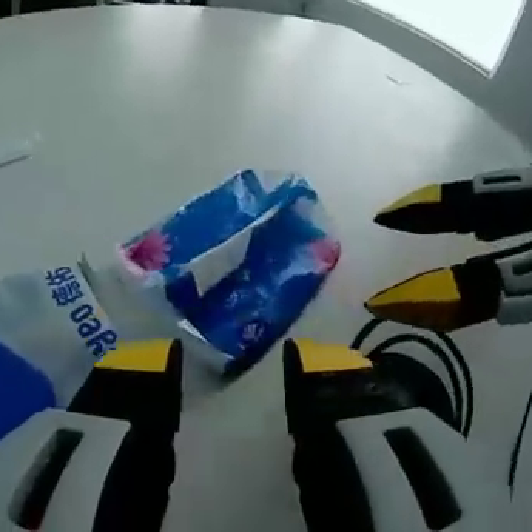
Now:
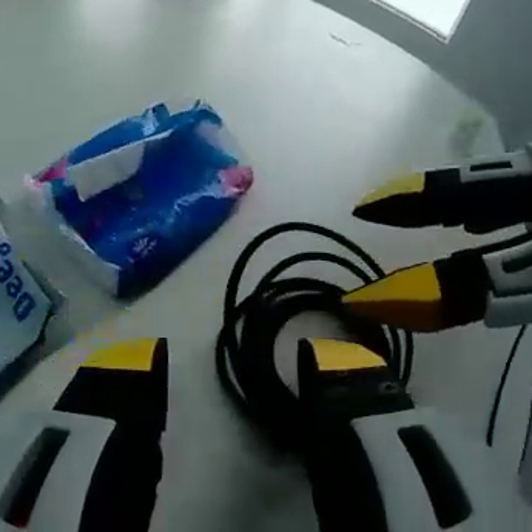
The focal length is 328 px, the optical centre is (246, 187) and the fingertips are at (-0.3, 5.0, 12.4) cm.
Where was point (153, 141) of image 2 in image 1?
[258, 225]
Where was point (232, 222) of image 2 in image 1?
[321, 297]
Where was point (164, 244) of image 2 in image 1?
[270, 329]
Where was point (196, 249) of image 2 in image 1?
[291, 325]
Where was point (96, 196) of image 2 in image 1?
[212, 288]
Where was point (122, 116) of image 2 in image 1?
[212, 184]
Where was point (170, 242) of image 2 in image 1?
[274, 326]
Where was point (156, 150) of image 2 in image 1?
[259, 234]
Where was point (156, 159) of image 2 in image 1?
[259, 241]
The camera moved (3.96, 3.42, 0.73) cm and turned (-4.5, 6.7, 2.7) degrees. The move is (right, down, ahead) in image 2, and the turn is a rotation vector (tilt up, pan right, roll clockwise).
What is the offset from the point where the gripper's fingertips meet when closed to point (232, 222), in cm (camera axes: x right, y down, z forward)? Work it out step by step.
Same point in image 1: (321, 297)
Lens distortion: too large to triangulate
Depth by eye ≈ 22.2 cm
Right of the camera = (x − centre x) × depth ÷ focal length = (232 − 246) × 22.2 ÷ 328 = -0.9 cm
Down from the camera = (y − centre y) × depth ÷ focal length = (222 − 187) × 22.2 ÷ 328 = 2.4 cm
Offset = (right, down, depth) − fingertips = (-0.9, 2.4, 22.2) − (-0.3, 5.0, 12.4) = (-0.6, -2.6, 9.8) cm
Would the fingertips close on that exact spot? no
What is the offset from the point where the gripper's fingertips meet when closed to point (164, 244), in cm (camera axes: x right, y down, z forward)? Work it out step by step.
Same point in image 1: (270, 329)
Lens distortion: small
With the camera's turn undone = (270, 329) rotated by (4.5, -6.7, -2.7) degrees = (237, 299)
Parallax in x = 237 − 164 = 73 px
Pixels from centre = 237 − 246 = -9 px
Depth = (focal length × move right − pixels from centre × move ahead) ÷ parallax = (328 × 3.96 − (-9) × 0.73) ÷ 73 = (1298.88 − (-6.57)) ÷ 73 = 1305.45 ÷ 73 = 17.9 cm
Right of the camera ≈ -4.7 cm
Down from the camera ≈ 3.2 cm
Offset = (right, down, depth) − fingertips = (-4.7, 3.2, 17.9) − (-0.3, 5.0, 12.4) = (-4.4, -1.8, 5.5) cm
Would the fingertips close on that exact spot? no
